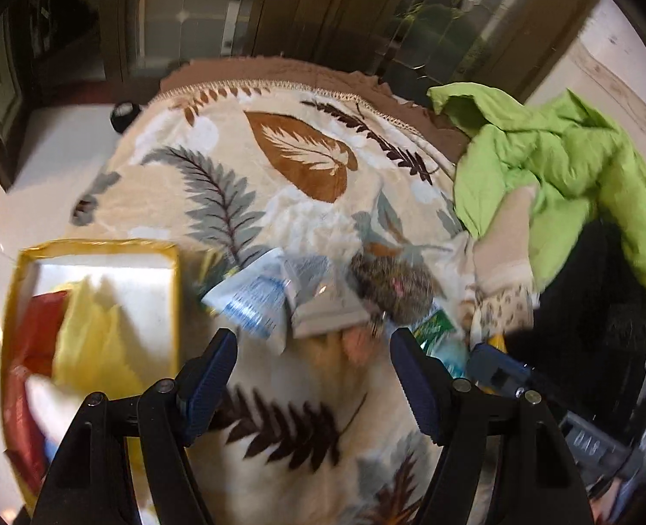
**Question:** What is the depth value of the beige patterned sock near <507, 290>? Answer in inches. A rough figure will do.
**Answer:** 11in.

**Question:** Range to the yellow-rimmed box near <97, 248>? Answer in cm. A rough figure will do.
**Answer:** 15cm.

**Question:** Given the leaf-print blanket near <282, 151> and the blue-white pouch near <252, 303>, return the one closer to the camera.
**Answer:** The blue-white pouch.

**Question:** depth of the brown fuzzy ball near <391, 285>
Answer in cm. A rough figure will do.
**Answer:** 22cm.

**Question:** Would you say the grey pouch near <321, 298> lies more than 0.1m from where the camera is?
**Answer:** Yes.

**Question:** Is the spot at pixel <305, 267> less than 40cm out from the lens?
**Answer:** Yes.

